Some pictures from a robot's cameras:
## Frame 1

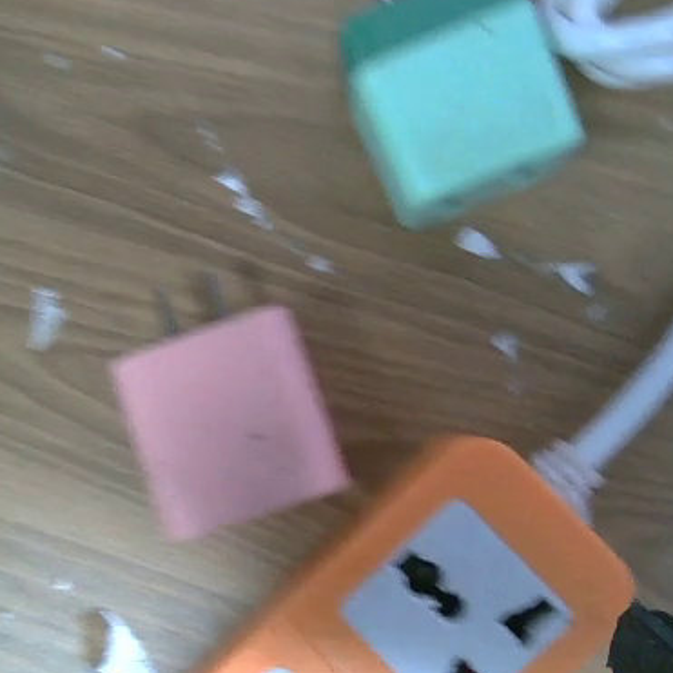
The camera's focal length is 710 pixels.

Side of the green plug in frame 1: right.
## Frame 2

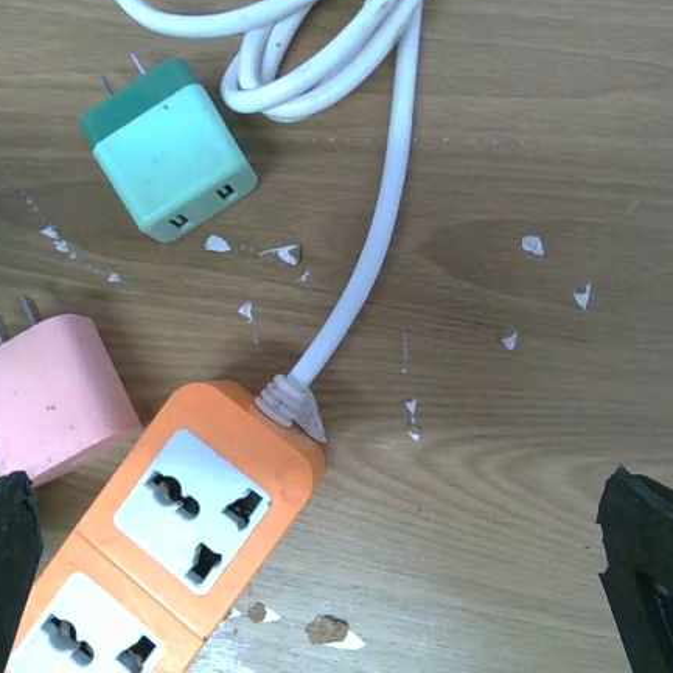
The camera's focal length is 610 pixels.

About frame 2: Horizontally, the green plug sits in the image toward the left.
